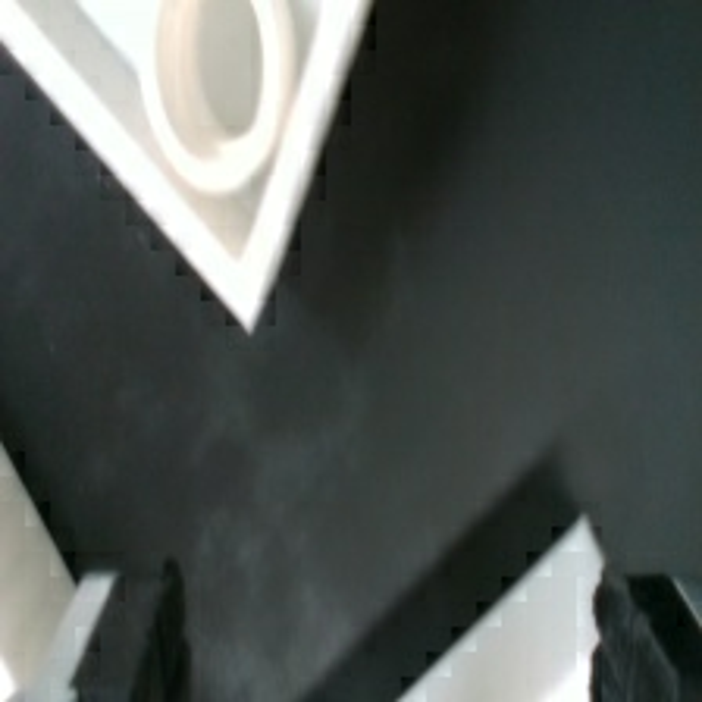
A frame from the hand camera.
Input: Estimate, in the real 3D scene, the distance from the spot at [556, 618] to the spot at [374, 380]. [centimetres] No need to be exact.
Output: The distance is about 7 cm.
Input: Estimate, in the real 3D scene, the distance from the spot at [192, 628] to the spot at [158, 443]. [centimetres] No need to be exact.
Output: The distance is about 4 cm.
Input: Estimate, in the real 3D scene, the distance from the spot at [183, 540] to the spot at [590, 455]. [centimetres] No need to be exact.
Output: The distance is about 13 cm.
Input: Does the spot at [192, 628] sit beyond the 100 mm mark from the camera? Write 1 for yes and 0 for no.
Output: 1
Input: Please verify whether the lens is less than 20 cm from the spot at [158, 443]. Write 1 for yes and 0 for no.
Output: 1
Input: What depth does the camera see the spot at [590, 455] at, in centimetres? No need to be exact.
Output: Depth: 15 cm.
